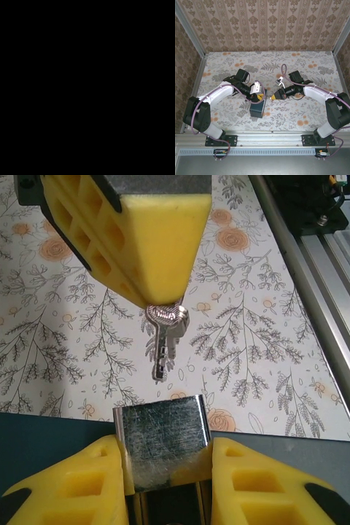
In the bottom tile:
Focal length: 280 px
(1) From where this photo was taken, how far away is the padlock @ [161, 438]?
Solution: Approximately 0.086 m.
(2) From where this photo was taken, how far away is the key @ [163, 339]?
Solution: Approximately 0.104 m.
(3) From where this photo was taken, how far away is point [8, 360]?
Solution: Approximately 0.247 m.
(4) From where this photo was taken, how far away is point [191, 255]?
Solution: Approximately 0.103 m.
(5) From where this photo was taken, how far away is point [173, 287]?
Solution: Approximately 0.106 m.
